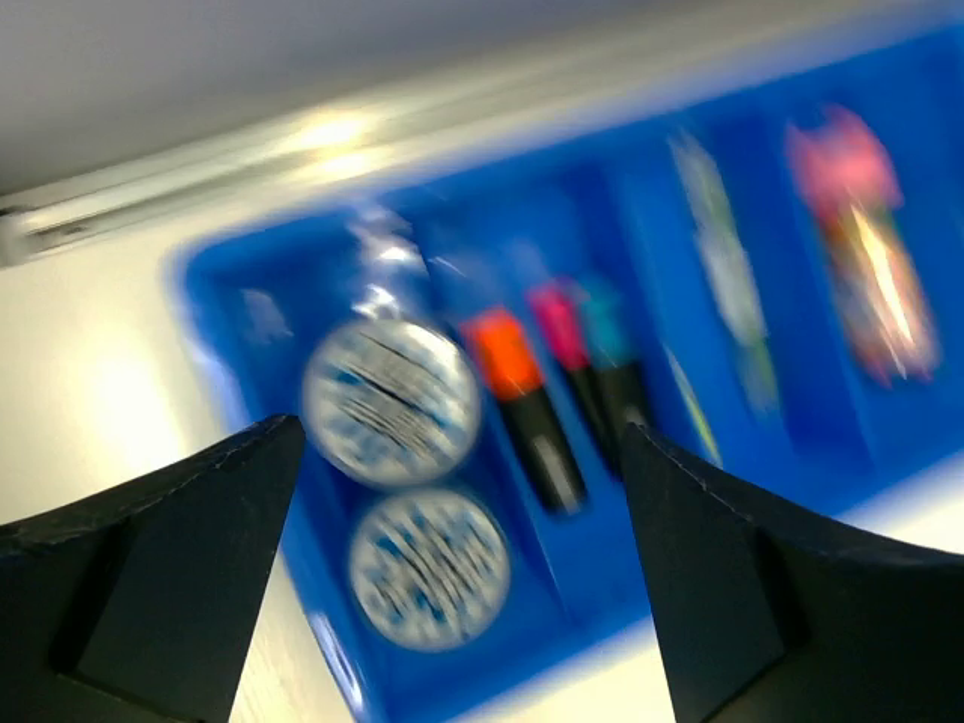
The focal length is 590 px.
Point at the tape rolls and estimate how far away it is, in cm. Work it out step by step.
Location: (392, 399)
Opposite edges: (303, 403), (479, 403)
Apparent span = 479 - 303 = 176 px
Real span ≈ 6.5 cm
Distance from the camera = focal length * real span / apparent span = 590 * 6.5 / 176 = 21.8 cm
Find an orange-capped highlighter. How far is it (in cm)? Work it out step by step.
Location: (520, 399)
Opposite edges: (485, 311), (573, 513)
Apparent span = sqrt((573 - 485)^2 + (513 - 311)^2) = 220 px
Real span ≈ 11.0 cm
Distance from the camera = focal length * real span / apparent span = 590 * 11.0 / 220 = 29.5 cm
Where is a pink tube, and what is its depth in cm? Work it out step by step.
Location: (859, 256)
Opposite edges: (827, 123), (910, 375)
Apparent span = sqrt((910 - 827)^2 + (375 - 123)^2) = 265 px
Real span ≈ 13.3 cm
Distance from the camera = focal length * real span / apparent span = 590 * 13.3 / 265 = 29.6 cm
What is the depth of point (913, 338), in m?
0.292
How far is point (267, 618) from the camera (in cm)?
28.6
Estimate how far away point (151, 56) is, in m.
0.216
